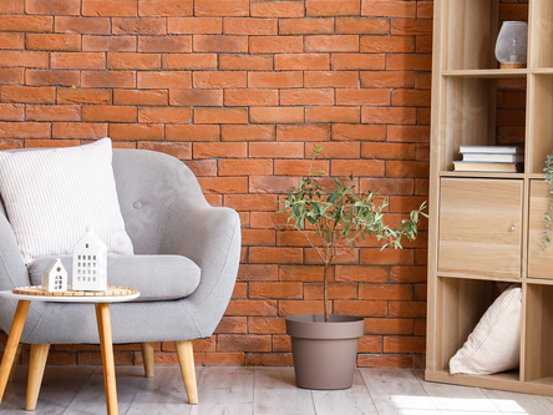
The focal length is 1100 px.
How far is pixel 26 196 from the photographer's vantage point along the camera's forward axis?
12.0ft

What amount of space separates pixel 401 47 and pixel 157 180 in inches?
42.8

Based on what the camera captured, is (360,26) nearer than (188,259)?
No

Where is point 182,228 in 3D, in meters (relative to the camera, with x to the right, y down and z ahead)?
(-0.33, 0.07, 3.80)

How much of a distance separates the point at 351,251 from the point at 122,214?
3.04 ft

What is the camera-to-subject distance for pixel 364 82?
4.26 m

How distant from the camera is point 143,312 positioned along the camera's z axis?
11.2 feet

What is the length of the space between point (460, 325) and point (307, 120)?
38.5 inches

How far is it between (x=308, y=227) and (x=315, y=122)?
0.41 meters

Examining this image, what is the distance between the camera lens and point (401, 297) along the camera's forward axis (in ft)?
14.1

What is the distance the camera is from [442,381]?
4.00 metres

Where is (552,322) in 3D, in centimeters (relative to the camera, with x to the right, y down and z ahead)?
(100, 41, 398)

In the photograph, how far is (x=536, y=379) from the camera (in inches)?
154

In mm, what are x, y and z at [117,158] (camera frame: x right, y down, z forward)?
(-582, -178, 4022)

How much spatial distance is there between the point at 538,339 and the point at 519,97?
3.17 feet

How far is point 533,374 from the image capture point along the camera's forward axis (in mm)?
3889

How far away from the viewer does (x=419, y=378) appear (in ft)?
13.4

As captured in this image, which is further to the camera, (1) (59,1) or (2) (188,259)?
(1) (59,1)

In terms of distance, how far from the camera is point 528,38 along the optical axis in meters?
3.86

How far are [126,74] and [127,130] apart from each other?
217 millimetres

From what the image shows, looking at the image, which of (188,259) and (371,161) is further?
(371,161)
